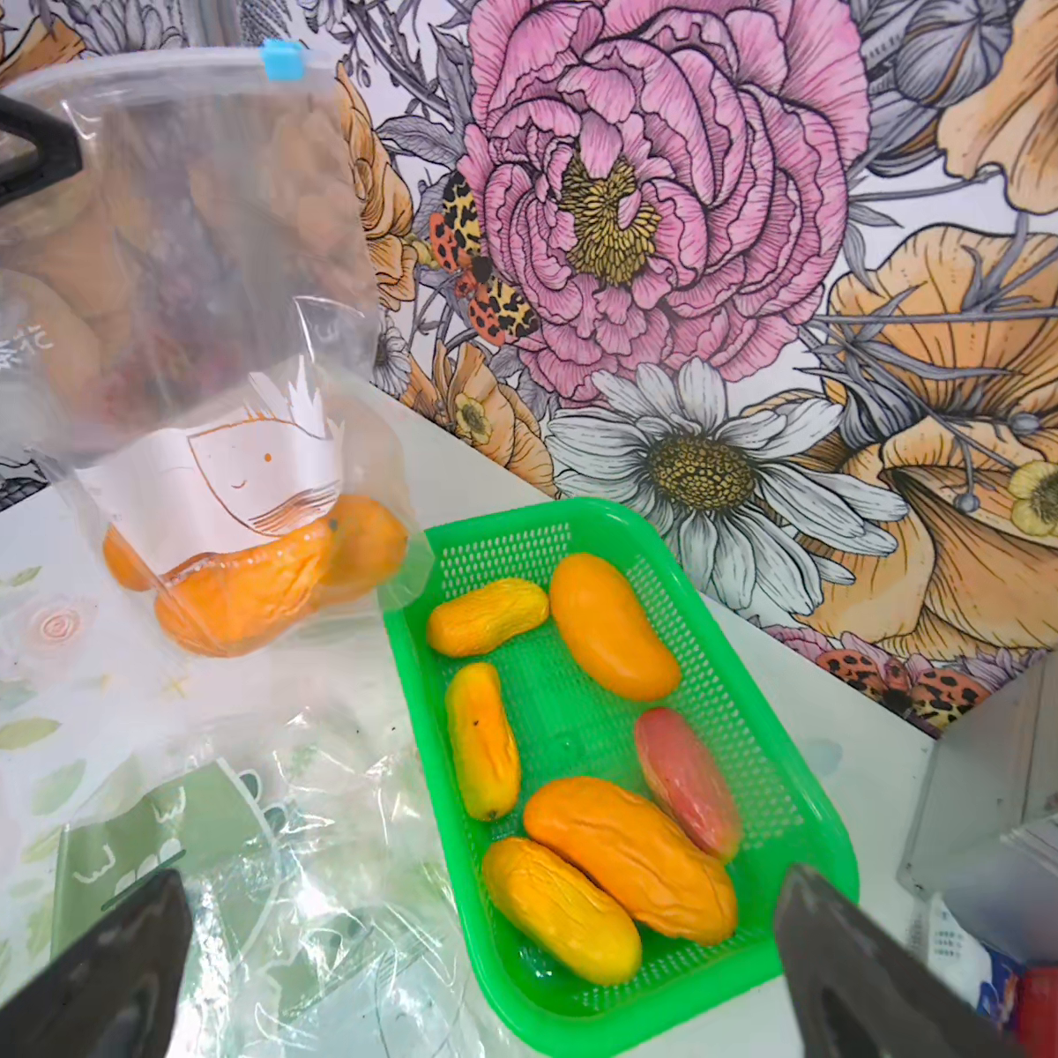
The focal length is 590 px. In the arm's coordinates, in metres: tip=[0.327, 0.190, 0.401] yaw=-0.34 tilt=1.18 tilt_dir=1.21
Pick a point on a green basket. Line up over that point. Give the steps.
Green basket: at (786, 788)
Where the gripper would land: (445, 1050)
Gap right in the image ~ 0.239 m
Gap up in the image ~ 0.140 m
Image right, in the arm's axes = (cos(yaw), sin(yaw)) = (cos(-0.34), sin(-0.34)) = (0.943, -0.333)
Image up, in the arm's axes = (-sin(yaw), cos(yaw)) = (0.333, 0.943)
Move = gap right * image right + gap up * image up = 0.239 * (0.943, -0.333) + 0.140 * (0.333, 0.943) = (0.272, 0.052) m
New position = tip + move = (0.327, 0.190) + (0.272, 0.052) = (0.599, 0.242) m
Distance to move = sqrt(0.272**2 + 0.052**2) = 0.277 m
Lined up already (within 0.02 m)? 0.277 >= 0.02, so no
